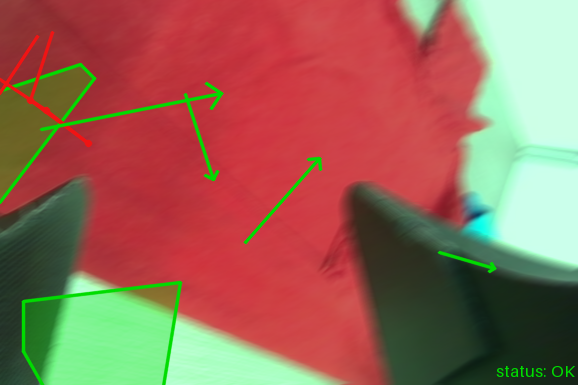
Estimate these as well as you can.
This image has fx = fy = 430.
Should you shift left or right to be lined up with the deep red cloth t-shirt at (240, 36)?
right
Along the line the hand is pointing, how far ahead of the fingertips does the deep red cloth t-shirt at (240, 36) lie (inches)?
7.2 inches
